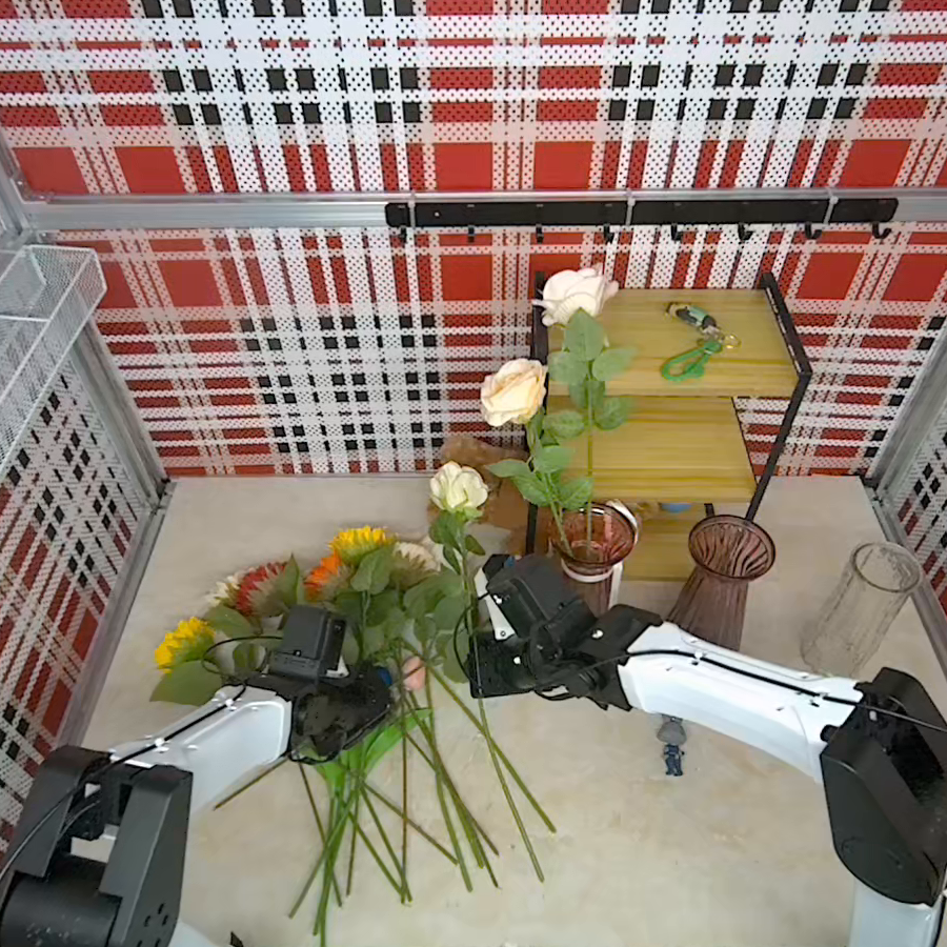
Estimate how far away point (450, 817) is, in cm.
89.3
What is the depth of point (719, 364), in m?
0.877
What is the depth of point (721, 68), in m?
0.818
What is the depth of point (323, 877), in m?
0.846
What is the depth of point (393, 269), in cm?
100.5
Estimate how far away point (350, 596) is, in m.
1.018
